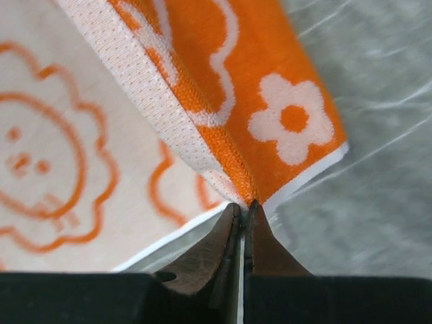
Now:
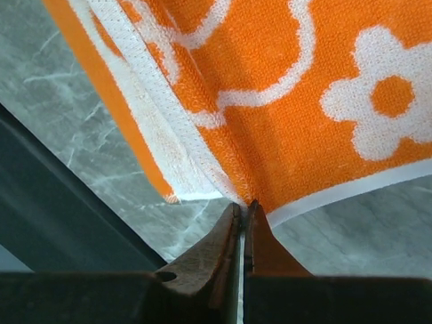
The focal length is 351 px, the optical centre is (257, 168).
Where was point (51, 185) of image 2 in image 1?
out of view
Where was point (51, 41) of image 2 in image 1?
out of view
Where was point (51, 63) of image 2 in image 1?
out of view
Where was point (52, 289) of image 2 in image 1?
on the gripper
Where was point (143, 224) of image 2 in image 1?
out of view
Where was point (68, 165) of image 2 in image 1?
out of view
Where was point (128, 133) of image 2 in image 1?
out of view
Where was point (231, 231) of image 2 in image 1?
on the gripper
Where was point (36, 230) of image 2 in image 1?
out of view
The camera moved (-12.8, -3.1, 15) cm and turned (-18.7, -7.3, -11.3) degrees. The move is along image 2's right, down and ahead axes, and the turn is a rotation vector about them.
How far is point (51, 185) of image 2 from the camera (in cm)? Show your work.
Match in image 1: out of view, so can't triangulate
Estimated depth ≈ 24.3 cm
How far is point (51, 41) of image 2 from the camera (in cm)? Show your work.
Match in image 1: out of view, so can't triangulate
Estimated depth ≈ 18.6 cm
